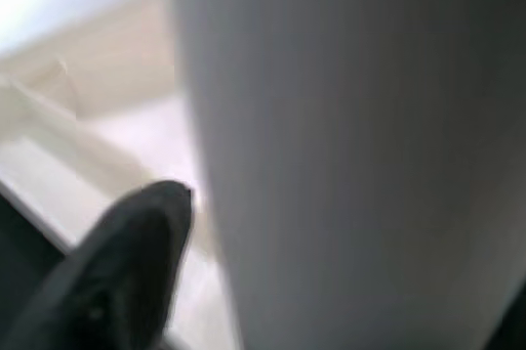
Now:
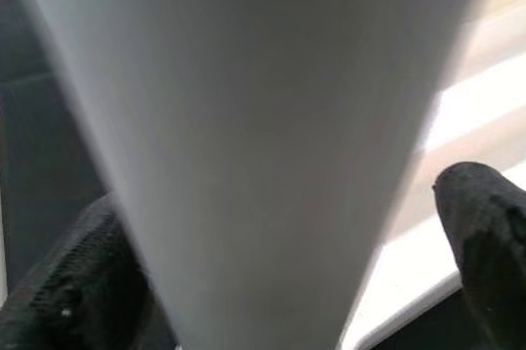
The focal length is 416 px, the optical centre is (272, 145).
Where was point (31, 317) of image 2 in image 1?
out of view
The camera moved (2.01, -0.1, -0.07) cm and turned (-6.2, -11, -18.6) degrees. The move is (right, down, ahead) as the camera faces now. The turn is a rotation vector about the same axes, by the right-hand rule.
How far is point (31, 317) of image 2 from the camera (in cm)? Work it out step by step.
Match in image 1: out of view, so can't triangulate
Estimated depth ≈ 6.0 cm
